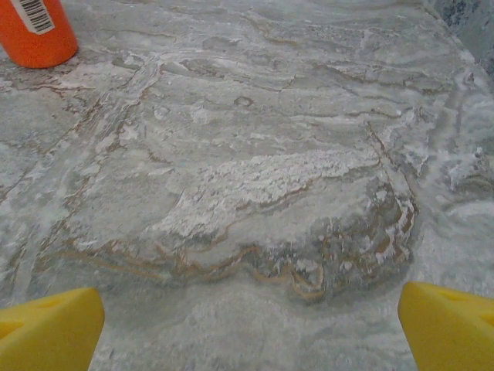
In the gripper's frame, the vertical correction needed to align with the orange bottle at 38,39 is 8 cm up.
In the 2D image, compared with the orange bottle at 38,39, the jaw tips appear lower.
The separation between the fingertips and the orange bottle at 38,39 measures 24 cm.
